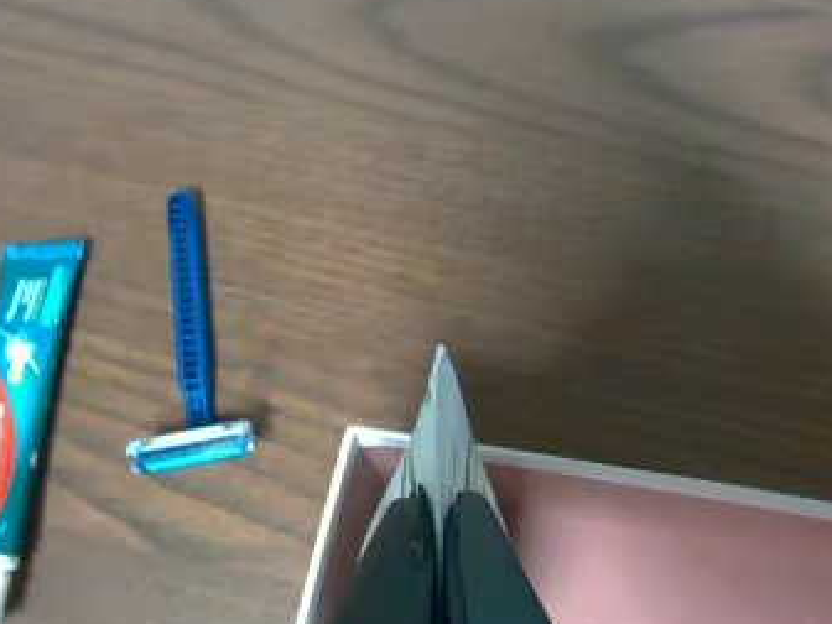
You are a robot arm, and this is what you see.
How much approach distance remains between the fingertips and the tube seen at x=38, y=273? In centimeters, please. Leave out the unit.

21.8

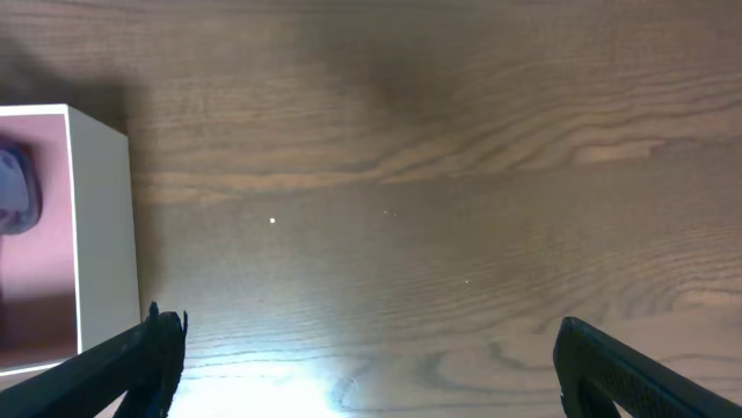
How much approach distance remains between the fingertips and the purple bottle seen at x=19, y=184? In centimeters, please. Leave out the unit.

23.6

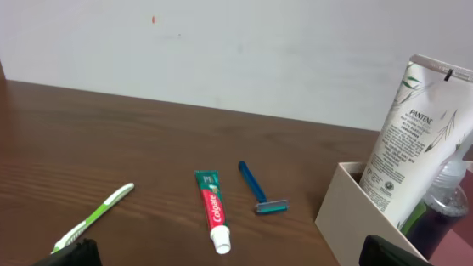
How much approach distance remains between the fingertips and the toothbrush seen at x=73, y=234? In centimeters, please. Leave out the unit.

15.1

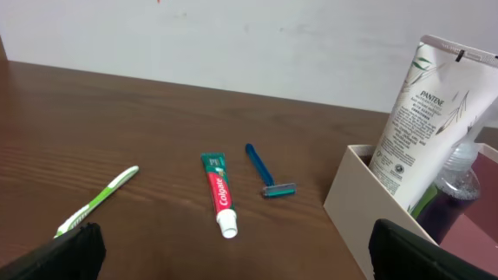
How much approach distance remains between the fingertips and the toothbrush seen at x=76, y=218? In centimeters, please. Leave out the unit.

15.1

